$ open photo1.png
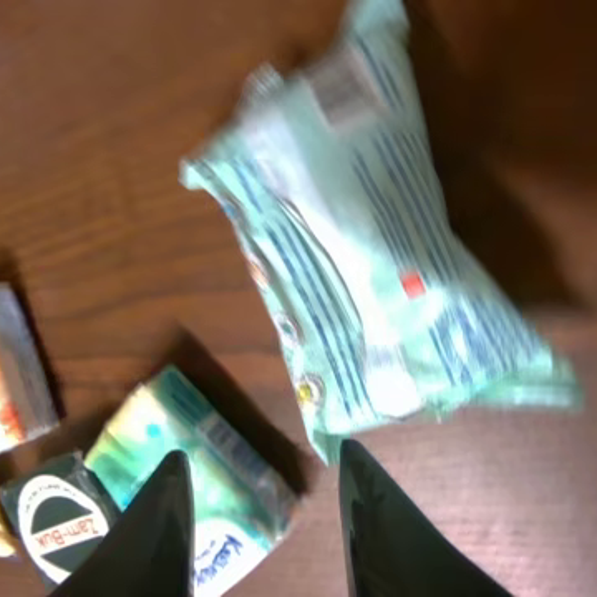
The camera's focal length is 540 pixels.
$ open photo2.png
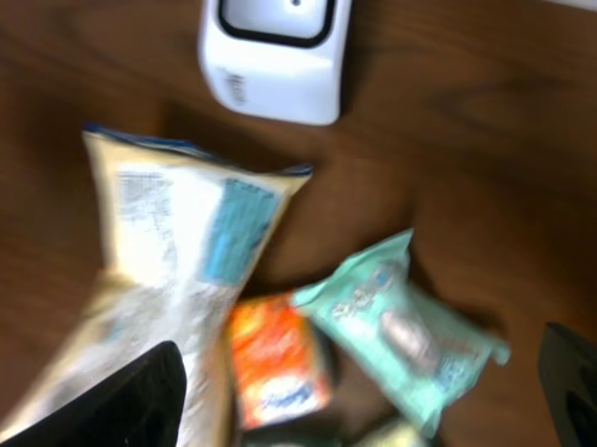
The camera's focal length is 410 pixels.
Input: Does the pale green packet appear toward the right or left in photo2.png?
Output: Right.
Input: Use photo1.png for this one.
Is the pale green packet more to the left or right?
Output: Right.
